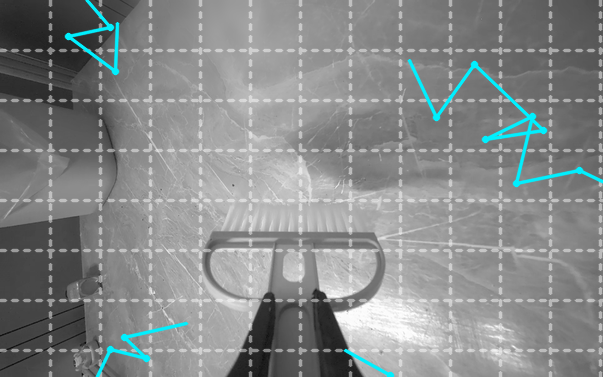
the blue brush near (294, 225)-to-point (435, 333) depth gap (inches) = 1
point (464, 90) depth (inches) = 6
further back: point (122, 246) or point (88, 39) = point (88, 39)
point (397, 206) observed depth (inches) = 7
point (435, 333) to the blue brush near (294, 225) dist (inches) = 5
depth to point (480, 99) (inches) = 6
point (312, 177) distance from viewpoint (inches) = 8
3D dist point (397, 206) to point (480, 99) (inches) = 4
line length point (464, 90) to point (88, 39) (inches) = 30
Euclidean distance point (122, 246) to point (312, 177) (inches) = 18
